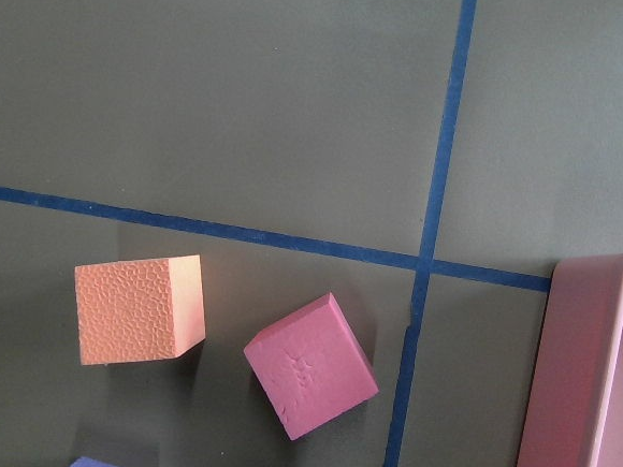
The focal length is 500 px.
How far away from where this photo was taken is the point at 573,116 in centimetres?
34.2

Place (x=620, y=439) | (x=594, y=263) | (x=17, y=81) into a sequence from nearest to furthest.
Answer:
(x=594, y=263) → (x=620, y=439) → (x=17, y=81)

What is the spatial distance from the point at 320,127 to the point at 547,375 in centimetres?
22.5

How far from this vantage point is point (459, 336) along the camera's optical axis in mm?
348

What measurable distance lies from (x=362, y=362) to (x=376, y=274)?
0.244 feet

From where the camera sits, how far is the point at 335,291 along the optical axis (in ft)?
1.160

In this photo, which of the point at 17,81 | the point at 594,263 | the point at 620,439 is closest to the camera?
the point at 594,263

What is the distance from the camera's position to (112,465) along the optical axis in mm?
365

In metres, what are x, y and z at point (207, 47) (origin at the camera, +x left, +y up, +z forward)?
(0.075, 0.135, 0.358)

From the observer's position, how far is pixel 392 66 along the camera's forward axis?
35.0 cm

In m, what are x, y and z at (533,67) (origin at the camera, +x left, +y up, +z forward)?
(-0.155, 0.116, 0.343)

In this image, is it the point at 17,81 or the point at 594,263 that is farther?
the point at 17,81

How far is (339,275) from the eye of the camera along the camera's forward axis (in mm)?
353

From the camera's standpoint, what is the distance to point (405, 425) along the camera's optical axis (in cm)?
35.1

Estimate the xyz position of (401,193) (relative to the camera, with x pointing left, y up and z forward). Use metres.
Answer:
(-0.063, 0.028, 0.350)

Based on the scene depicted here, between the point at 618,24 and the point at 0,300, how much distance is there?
19.09 inches

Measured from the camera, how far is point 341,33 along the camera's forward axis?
35.2 cm

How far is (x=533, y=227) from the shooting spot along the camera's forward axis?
0.345 meters

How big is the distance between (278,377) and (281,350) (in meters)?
0.016

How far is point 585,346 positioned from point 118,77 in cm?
35.3

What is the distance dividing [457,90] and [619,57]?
0.372 ft

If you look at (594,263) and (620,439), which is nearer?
(594,263)

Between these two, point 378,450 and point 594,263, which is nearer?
point 594,263
